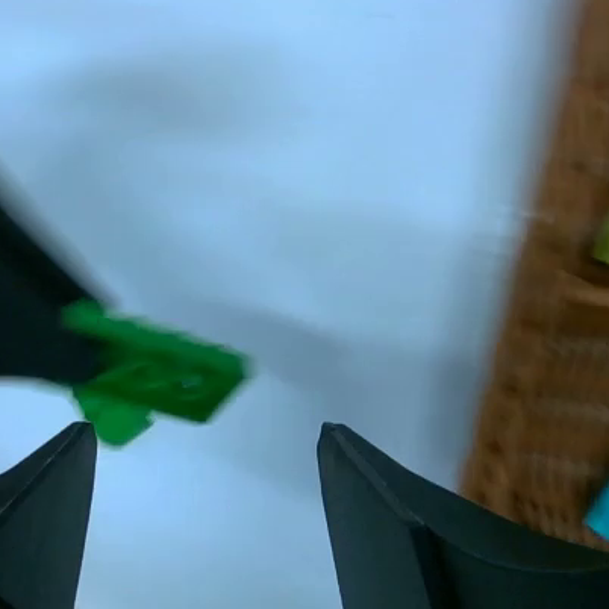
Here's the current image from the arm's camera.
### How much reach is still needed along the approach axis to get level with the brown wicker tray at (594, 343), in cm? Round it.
Approximately 8 cm

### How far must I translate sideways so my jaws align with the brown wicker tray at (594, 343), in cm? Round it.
Right by 16 cm

